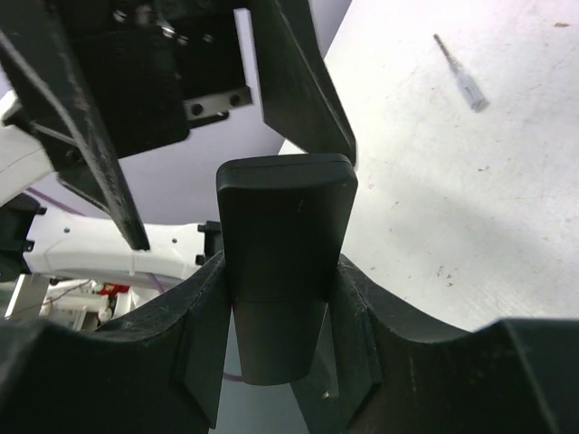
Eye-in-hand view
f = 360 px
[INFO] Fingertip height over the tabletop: 21.9 centimeters
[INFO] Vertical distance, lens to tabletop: 29.3 centimeters
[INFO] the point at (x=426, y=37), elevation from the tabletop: 0.0 centimeters
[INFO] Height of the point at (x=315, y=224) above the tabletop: 23.7 centimeters
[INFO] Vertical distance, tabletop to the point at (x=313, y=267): 22.6 centimeters
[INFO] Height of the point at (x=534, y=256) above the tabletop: 0.0 centimeters
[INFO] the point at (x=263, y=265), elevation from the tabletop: 24.1 centimeters
